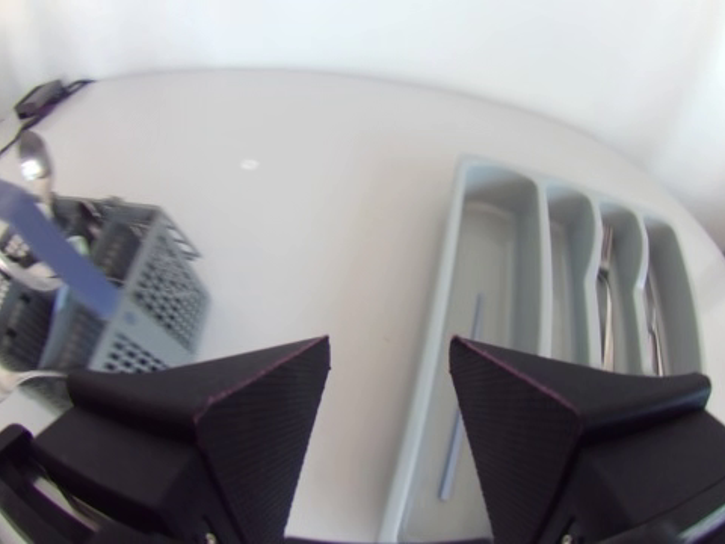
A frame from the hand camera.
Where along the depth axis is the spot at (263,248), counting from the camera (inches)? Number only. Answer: 12.9
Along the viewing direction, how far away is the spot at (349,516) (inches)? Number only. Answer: 7.9
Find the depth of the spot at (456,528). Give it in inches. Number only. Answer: 7.5
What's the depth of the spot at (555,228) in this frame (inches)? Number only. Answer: 13.2
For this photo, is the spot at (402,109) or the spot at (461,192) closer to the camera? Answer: spot at (461,192)
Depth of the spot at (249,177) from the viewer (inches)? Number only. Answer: 15.1
